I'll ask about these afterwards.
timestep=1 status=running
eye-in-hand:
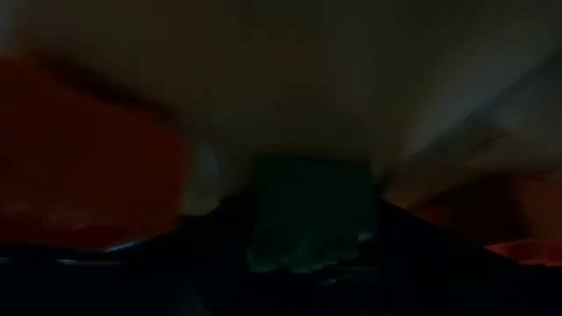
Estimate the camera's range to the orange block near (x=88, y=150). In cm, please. 4.5
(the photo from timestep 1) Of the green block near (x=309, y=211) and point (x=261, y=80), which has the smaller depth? point (x=261, y=80)
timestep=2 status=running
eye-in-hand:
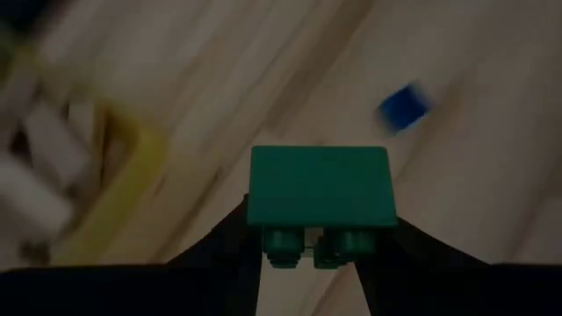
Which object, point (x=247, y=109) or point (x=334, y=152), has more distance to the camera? point (x=247, y=109)
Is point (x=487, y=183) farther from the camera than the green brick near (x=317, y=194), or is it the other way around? point (x=487, y=183)
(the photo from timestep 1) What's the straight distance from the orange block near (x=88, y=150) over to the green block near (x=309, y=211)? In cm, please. 4.8
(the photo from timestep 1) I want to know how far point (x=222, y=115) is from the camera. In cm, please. 5.8
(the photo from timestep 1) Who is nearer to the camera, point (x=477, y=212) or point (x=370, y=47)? point (x=370, y=47)
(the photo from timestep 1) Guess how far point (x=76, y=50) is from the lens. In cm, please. 4.3
